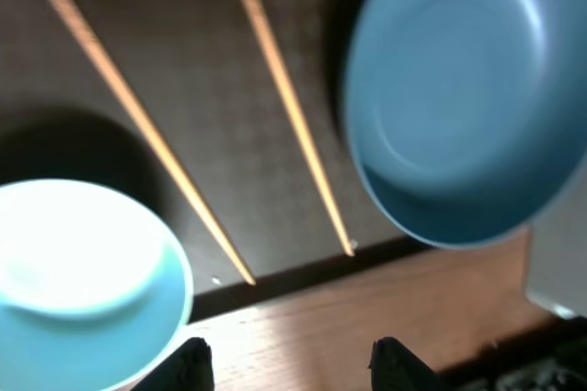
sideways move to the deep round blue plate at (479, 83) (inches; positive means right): 5
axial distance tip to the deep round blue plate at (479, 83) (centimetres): 23
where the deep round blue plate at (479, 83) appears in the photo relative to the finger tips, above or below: above
